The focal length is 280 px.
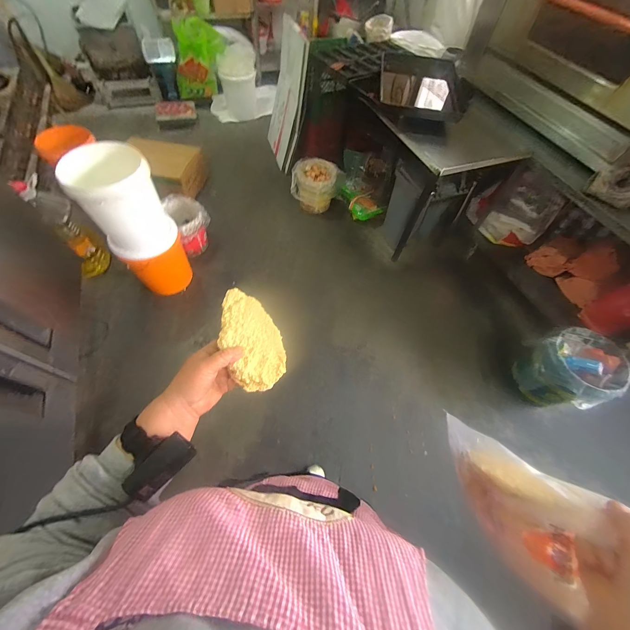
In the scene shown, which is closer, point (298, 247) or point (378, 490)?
point (378, 490)

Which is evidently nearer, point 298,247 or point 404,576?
point 404,576

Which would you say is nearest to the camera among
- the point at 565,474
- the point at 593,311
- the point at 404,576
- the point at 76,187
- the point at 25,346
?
the point at 404,576

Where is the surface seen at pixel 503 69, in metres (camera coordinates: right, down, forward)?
(1.028, -1.339, 1.508)

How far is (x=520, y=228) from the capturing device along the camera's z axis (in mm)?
1659

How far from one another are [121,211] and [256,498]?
1.262m

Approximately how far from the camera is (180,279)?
1614 millimetres

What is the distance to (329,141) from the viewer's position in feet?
6.943

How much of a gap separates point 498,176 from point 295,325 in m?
1.557

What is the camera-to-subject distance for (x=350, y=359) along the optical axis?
4.871ft

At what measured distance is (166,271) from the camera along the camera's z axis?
148.8 cm

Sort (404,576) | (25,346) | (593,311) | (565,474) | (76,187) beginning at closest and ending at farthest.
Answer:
(404,576), (25,346), (76,187), (565,474), (593,311)

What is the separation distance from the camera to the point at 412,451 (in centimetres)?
129.4

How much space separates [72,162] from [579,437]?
2.571 meters

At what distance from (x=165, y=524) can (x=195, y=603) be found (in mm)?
78

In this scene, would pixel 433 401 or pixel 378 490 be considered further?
pixel 433 401

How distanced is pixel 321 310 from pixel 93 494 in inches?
54.72

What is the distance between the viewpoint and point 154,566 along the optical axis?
0.197m

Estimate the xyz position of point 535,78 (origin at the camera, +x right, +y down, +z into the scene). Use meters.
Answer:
(1.119, -1.204, 1.406)

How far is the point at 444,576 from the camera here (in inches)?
9.45

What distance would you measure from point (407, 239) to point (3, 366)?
185.3cm

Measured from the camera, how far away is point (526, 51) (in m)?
1.387

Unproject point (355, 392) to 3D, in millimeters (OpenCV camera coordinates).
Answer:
(202, 387, 1377)
